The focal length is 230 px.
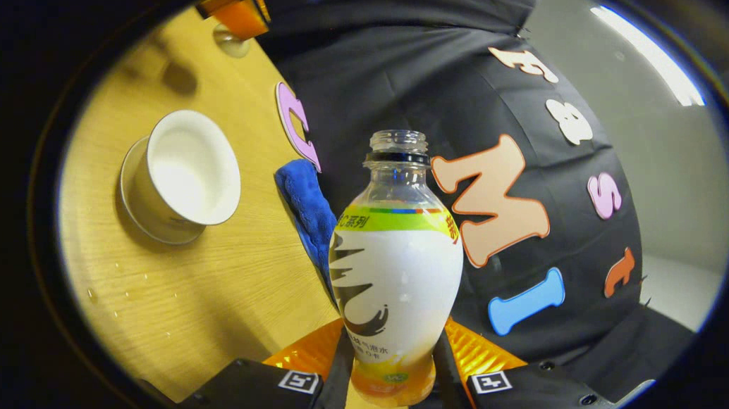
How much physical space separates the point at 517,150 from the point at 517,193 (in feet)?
0.533

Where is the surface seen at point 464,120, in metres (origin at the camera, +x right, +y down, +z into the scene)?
(0.318, -0.323, 0.654)

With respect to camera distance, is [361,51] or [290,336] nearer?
[290,336]

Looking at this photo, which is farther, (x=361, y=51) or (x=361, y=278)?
(x=361, y=51)

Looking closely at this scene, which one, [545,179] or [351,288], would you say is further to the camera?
[545,179]

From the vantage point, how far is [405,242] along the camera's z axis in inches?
2.92

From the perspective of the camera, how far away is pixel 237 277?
23.6 cm

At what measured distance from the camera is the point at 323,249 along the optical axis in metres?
0.459

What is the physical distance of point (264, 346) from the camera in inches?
8.02

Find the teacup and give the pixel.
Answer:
[185, 172]

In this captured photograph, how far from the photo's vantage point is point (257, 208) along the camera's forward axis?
14.09 inches

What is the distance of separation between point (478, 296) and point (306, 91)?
1013mm

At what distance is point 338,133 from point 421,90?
0.354 metres

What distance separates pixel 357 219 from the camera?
0.273 ft

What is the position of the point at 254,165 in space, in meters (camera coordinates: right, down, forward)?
(-0.211, -0.085, 0.395)

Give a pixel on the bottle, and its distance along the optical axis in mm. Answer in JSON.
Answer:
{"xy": [397, 270], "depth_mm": 73}

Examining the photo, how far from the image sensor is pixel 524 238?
55.3 cm

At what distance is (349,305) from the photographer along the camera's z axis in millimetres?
82

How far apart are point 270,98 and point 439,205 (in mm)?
676
